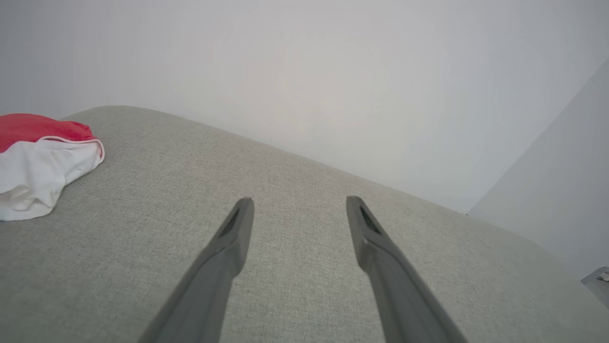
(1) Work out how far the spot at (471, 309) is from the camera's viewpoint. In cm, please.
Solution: 25.6 centimeters.
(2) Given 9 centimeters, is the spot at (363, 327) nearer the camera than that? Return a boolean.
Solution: False
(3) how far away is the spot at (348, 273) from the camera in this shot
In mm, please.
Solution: 242 millimeters.
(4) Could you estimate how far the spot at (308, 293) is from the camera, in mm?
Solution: 213 millimeters.
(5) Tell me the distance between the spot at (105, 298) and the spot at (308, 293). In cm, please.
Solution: 15.8 centimeters.
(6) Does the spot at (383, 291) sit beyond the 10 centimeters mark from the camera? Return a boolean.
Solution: False
